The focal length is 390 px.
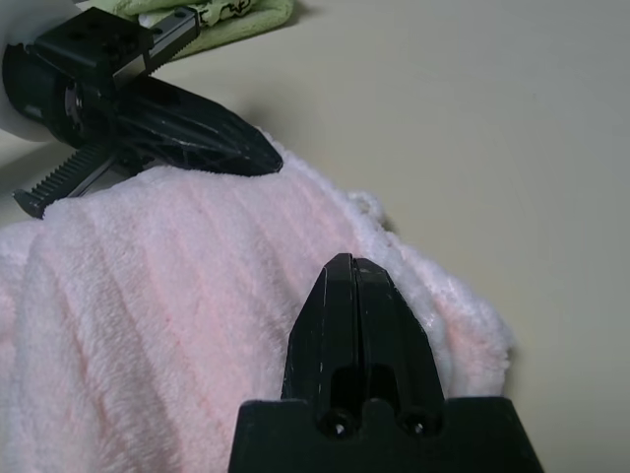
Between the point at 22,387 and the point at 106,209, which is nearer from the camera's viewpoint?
the point at 22,387

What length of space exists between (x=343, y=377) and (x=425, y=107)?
189 mm

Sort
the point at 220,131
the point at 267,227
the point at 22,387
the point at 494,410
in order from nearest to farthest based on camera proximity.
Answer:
1. the point at 494,410
2. the point at 22,387
3. the point at 267,227
4. the point at 220,131

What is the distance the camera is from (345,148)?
0.685 feet

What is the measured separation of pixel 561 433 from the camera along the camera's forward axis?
0.361 feet

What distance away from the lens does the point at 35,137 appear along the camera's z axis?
201 mm

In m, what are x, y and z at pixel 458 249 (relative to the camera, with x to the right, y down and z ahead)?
(0.060, 0.004, 0.156)

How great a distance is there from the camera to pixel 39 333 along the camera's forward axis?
0.10m

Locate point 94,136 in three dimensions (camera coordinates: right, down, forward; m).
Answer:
(-0.099, -0.048, 0.179)

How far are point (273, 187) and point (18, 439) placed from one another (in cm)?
10.4

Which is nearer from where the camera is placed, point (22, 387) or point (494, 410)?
point (494, 410)

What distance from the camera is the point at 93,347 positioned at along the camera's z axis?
96mm

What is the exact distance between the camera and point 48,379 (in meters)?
0.09

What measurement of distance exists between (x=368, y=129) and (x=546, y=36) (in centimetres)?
15.9

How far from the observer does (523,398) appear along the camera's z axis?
117 millimetres

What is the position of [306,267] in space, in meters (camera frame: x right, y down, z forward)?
(-0.001, 0.009, 0.122)

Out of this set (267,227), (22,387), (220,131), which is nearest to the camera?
(22,387)

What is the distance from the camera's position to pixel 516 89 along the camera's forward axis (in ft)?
0.74

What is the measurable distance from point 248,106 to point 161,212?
14.0cm

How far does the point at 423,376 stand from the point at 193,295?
6.7 centimetres

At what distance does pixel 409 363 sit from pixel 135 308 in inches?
2.94

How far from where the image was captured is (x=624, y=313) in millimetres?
130

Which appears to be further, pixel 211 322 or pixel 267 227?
pixel 267 227
